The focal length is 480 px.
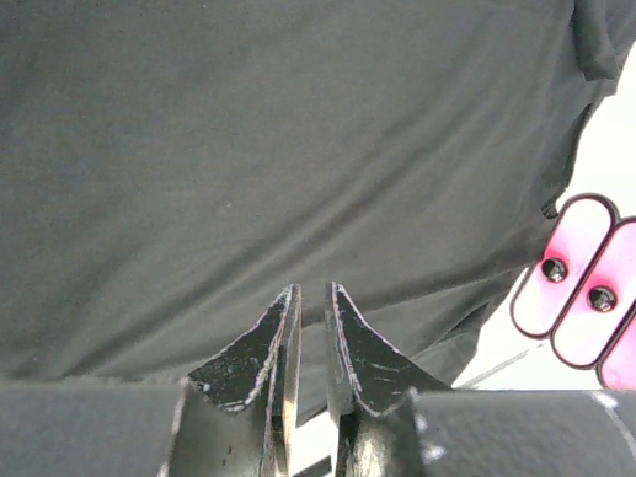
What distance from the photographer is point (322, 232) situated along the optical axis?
0.33 metres

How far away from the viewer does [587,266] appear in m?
0.55

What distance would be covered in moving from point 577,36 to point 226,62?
1.100ft

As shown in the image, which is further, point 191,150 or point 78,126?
point 191,150

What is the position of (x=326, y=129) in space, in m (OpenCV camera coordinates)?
(0.005, -0.065, 0.287)

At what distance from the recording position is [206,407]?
41 mm

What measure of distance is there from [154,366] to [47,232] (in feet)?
0.38

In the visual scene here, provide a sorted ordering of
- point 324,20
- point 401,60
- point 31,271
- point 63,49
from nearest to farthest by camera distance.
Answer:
1. point 63,49
2. point 31,271
3. point 324,20
4. point 401,60

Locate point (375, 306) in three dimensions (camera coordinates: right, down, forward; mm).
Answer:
(50, 59, 422)

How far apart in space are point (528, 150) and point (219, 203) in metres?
0.32

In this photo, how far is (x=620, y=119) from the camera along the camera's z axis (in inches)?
20.76

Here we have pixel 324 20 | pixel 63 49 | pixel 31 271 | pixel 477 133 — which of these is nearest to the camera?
pixel 63 49

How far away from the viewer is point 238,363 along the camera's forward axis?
8.7 centimetres

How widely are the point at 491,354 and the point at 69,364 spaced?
0.57m

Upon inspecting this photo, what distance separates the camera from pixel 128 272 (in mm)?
250

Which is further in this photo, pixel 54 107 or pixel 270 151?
pixel 270 151

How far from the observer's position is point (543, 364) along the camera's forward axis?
0.61m

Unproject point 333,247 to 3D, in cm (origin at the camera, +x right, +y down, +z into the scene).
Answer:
(1.1, 0.7, 34.5)

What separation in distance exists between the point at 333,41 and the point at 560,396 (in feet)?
0.83

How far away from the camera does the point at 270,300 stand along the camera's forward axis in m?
0.33

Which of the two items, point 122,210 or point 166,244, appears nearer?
point 122,210

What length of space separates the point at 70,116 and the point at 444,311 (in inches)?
16.23

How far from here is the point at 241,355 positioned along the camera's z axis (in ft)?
0.30
